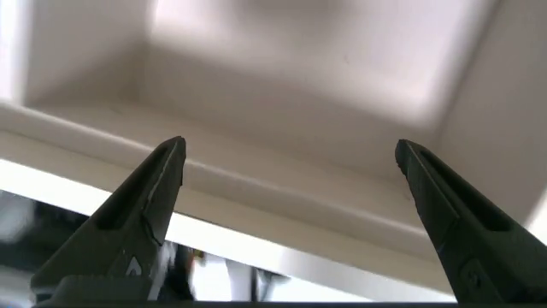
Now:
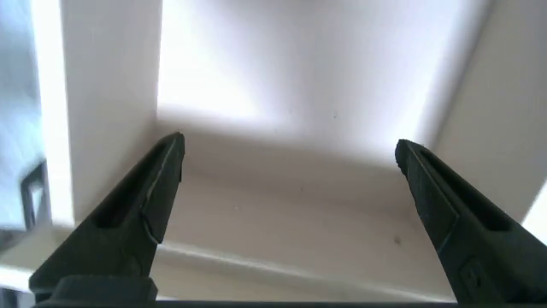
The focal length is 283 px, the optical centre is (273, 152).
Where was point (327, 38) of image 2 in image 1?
[313, 56]
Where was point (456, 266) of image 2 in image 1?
on the gripper
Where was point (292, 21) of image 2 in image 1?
[279, 35]
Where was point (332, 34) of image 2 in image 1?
[319, 53]
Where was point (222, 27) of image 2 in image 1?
[206, 32]
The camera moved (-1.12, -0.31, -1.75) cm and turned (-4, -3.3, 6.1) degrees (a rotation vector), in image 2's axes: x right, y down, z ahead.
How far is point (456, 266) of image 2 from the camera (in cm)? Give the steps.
Match in image 1: it moves with the camera, so can't triangulate
Estimated depth ≈ 9.2 cm
